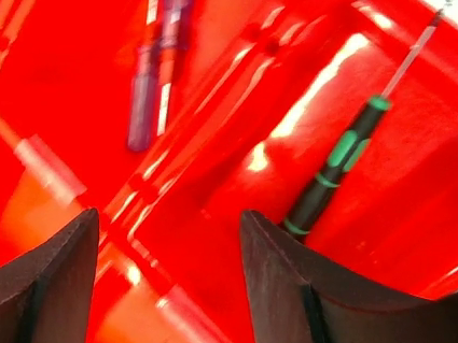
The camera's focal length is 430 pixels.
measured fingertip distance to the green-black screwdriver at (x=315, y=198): 11.0 cm
